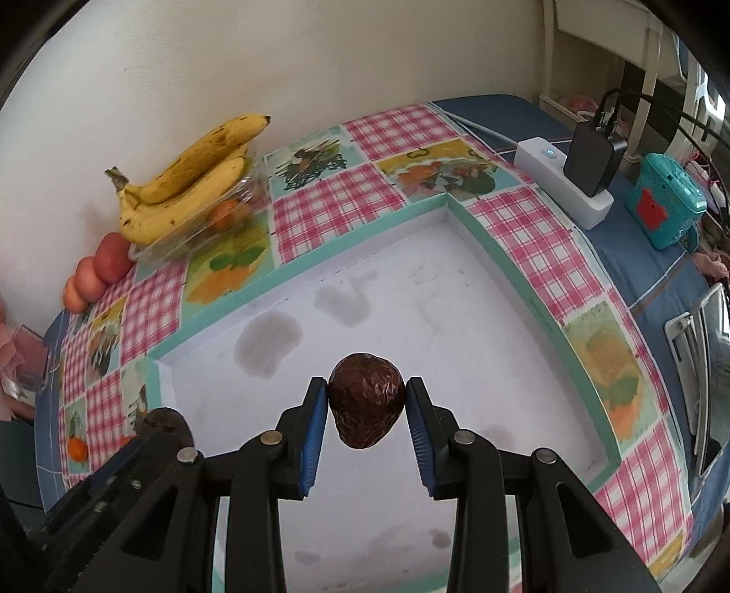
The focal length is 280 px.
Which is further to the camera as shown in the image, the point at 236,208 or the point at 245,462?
the point at 236,208

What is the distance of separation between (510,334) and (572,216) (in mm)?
151

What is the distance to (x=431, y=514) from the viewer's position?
0.133 metres

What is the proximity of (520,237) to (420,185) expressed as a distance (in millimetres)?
102

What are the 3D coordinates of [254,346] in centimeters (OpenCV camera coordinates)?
(-8.3, 2.5, 20.1)

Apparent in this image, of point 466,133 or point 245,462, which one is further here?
point 466,133

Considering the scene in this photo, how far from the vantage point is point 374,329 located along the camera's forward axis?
188 mm

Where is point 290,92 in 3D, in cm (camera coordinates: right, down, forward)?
(-9.6, -29.1, 27.4)

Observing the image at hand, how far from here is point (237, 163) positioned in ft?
0.781

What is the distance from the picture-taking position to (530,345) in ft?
0.526

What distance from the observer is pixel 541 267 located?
185mm

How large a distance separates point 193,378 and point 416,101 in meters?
0.453

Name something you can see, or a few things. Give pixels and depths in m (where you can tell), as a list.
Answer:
- black adapter (580,177): 0.172 m
- teal box (666,205)

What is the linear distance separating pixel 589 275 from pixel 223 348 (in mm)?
306

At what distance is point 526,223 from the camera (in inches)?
7.78

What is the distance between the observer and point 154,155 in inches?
10.51

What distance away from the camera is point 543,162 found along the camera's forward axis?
201 mm

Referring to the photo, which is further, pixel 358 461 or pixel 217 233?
pixel 217 233
